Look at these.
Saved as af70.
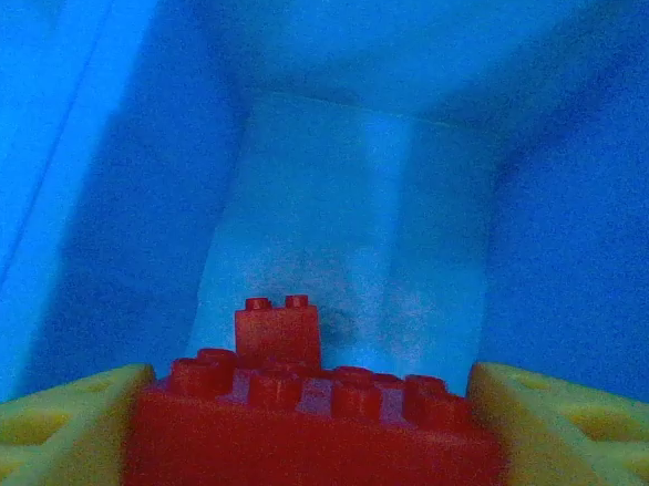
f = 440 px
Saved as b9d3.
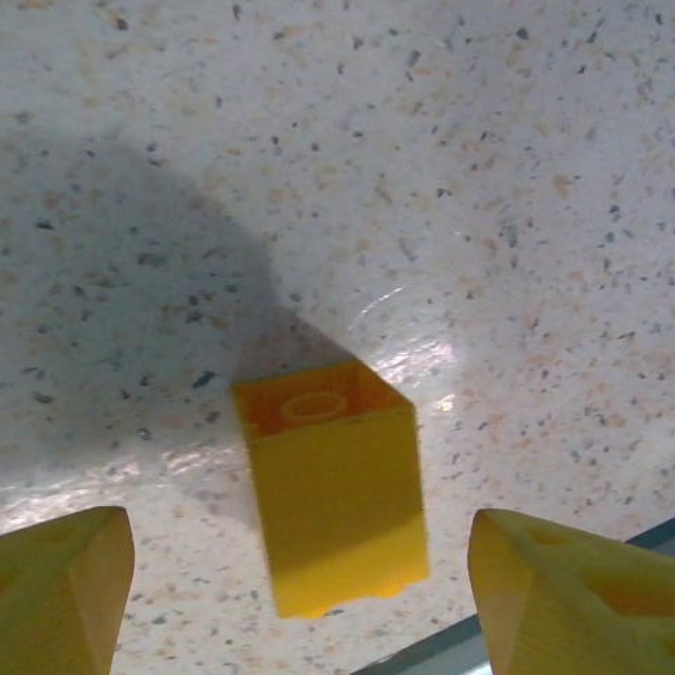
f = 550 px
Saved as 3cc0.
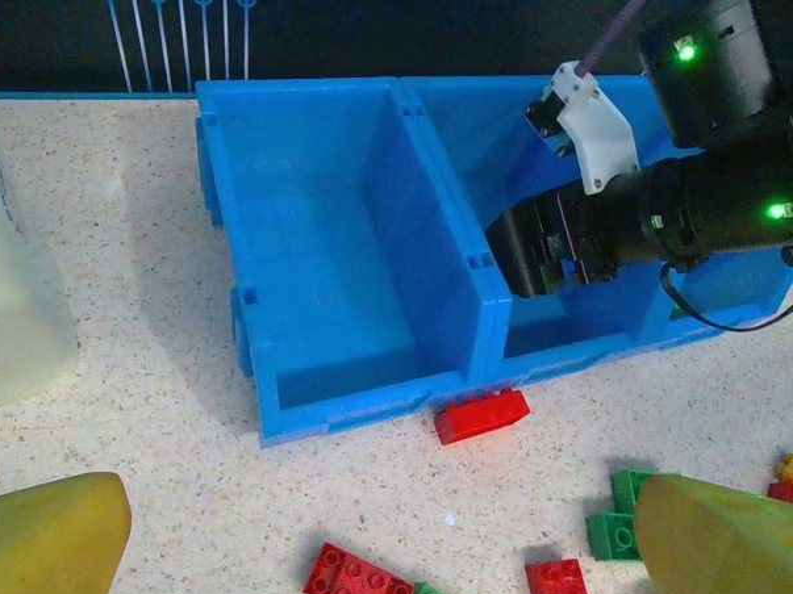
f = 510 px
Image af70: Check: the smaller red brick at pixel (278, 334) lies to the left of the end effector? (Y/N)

Y

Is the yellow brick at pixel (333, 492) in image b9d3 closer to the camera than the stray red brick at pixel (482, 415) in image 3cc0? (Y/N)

Y

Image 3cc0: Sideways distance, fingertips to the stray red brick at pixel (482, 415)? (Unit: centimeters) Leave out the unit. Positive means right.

7.4

